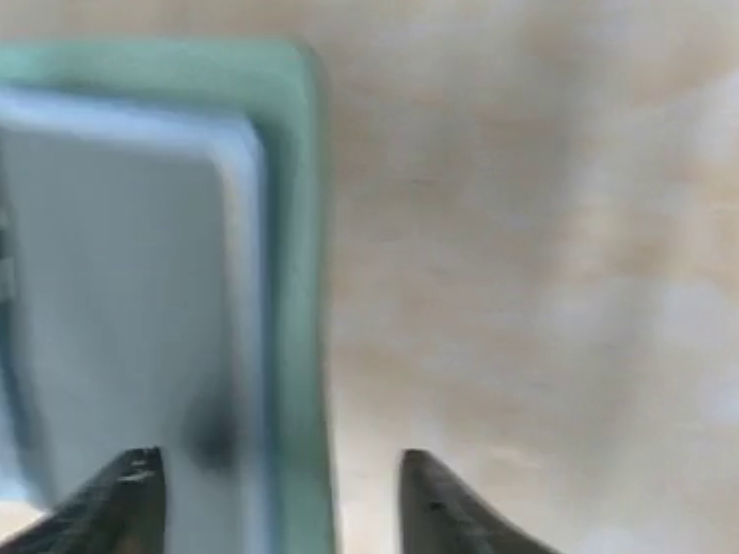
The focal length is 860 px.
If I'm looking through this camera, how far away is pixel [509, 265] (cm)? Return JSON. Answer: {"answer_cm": 21.9}
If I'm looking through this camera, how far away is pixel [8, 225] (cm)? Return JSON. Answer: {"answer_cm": 14.7}
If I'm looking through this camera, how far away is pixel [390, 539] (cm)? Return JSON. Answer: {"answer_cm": 23.5}
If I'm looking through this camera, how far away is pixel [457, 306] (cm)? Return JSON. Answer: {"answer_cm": 22.5}
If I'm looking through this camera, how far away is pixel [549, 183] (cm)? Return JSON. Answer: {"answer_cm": 21.5}
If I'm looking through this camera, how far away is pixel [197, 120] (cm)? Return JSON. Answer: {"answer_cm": 12.6}
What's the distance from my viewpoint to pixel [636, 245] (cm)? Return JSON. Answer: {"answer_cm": 20.8}
